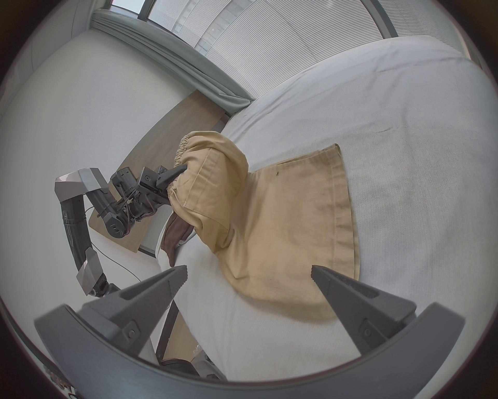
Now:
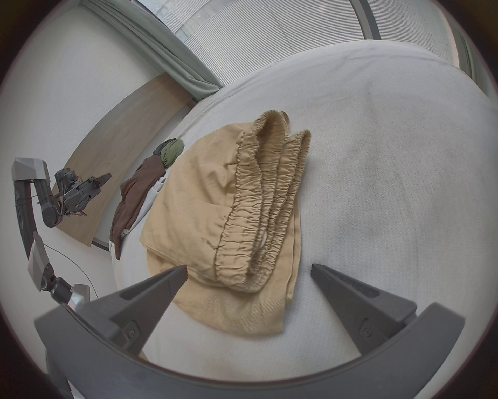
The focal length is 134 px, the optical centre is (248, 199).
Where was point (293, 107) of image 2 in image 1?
[341, 137]
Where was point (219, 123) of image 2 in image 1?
[267, 144]
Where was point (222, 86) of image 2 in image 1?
[253, 99]
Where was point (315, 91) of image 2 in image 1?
[358, 118]
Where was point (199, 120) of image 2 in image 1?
[241, 137]
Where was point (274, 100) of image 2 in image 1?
[319, 125]
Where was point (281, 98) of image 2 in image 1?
[327, 123]
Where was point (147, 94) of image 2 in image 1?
[183, 112]
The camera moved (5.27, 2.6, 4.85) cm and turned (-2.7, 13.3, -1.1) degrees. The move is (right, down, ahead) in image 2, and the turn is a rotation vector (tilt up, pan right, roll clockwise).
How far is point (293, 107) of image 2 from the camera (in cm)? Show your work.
Same point in image 1: (341, 137)
Lens distortion: too large to triangulate
Depth ≈ 18.9 cm
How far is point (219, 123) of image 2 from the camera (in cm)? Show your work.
Same point in image 1: (267, 144)
Lens distortion: too large to triangulate
Depth ≈ 34.4 cm
